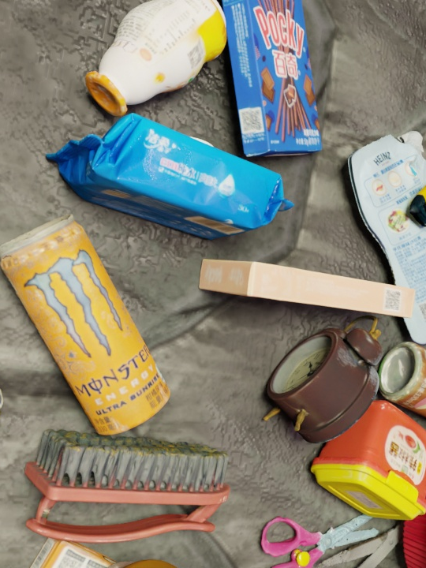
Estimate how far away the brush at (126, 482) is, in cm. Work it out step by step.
Edges: (25, 474), (229, 493)
True size across the view ≈ 14.6 cm
Size in the image = √((229 - 25)² + (493 - 474)²) = 205 px
Focal length ≈ 720 px
Distance = focal length × true size / size in the image = 720 × 14.6 / 205 = 51.3 cm
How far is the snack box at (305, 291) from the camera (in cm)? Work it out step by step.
Edges: (199, 272), (414, 301)
True size across the view ≈ 17.4 cm
Size in the image = √((414 - 199)² + (301 - 272)²) = 217 px
Distance = focal length × true size / size in the image = 720 × 17.4 / 217 = 57.7 cm
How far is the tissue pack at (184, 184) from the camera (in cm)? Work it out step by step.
Edges: (70, 140), (271, 221)
True size across the view ≈ 15.3 cm
Size in the image = √((271 - 70)² + (221 - 140)²) = 217 px
Distance = focal length × true size / size in the image = 720 × 15.3 / 217 = 50.8 cm
